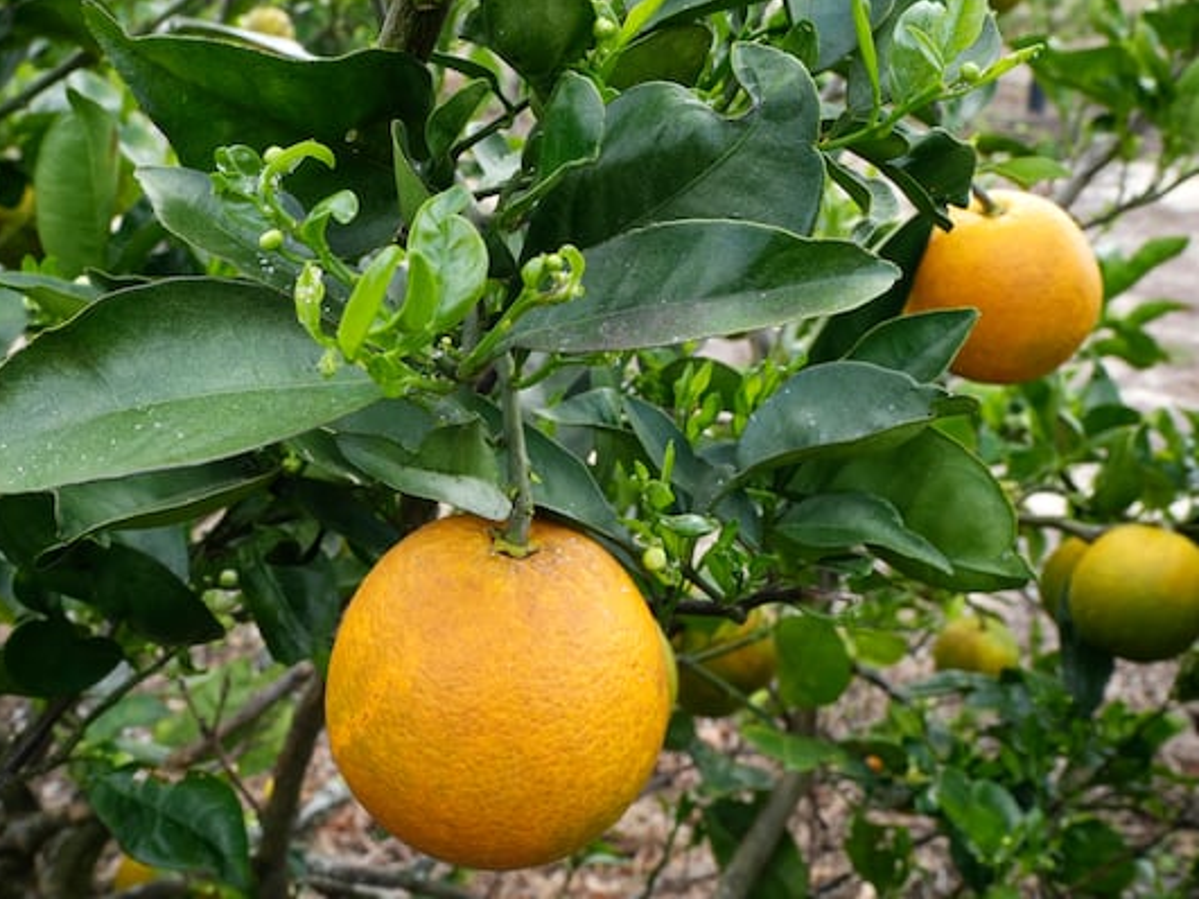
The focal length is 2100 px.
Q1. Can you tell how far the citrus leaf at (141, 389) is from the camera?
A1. about 46.8 cm

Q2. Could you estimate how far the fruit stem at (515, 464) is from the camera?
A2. about 48.8 cm

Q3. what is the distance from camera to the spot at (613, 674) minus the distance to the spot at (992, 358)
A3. about -18.0 cm

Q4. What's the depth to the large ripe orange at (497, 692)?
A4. about 47.3 cm

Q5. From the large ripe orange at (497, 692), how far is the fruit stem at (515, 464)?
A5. about 5.4 cm

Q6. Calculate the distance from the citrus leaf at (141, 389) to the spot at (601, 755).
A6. about 13.3 cm

